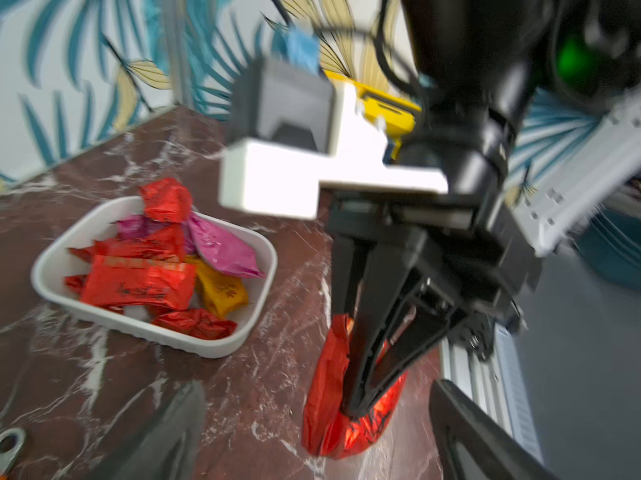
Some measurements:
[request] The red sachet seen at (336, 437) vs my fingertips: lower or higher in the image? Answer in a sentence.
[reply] In the image, the red sachet seen at (336, 437) appears lower than the fingertips.
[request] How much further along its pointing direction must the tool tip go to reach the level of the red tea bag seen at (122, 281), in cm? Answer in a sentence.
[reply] The gripper's remaining advance to be level with the red tea bag seen at (122, 281) is 18.6 cm.
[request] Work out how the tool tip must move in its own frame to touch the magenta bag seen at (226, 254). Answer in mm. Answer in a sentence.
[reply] The fingertips will meet the magenta bag seen at (226, 254) after a gripper-frame move of 118 mm left, 91 mm down and 249 mm forward.
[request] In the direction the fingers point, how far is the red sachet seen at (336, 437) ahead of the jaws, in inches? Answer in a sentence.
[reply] The approach depth from the fingertips to the red sachet seen at (336, 437) is about 0.4 in.
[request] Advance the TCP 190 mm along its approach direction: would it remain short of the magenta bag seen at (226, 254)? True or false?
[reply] true
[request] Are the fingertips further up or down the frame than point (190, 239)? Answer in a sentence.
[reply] The fingertips are further down in the frame.
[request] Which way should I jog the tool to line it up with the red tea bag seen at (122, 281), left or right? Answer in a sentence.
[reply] In this image, the red tea bag seen at (122, 281) sits on the gripper's left.
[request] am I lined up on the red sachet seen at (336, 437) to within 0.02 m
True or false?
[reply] false
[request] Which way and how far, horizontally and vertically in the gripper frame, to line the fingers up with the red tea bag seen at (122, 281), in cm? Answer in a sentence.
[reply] The alignment correction needed for the red tea bag seen at (122, 281) in the gripper's frame is 21.5 cm left and 8.7 cm down.
